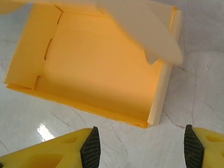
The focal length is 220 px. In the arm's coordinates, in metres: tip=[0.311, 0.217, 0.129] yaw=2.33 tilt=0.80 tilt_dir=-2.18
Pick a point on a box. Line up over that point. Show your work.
Box: pixel (95, 66)
Spot straight below the gripper: (167, 133)
Error right in the picture ≈ -0.074 m
Error up in the picture ≈ 0.069 m
Picture right, in the arm's axes = (cos(yaw), sin(yaw)) = (cos(2.33), sin(2.33)) = (-0.688, 0.725)
Picture up, in the arm's axes = (-sin(yaw), cos(yaw)) = (-0.725, -0.688)
Move = error right × picture right + error up × picture up = -0.074 × (-0.688, 0.725) + 0.069 × (-0.725, -0.688) = (0.001, -0.101) m
Target = tip + move = (0.311, 0.217) + (0.001, -0.101) = (0.312, 0.116) m
Distance to move = √(0.001² + (-0.101)²) = 0.101 m
Already lined up (within 0.02 m)? 0.101 ≥ 0.02, so no
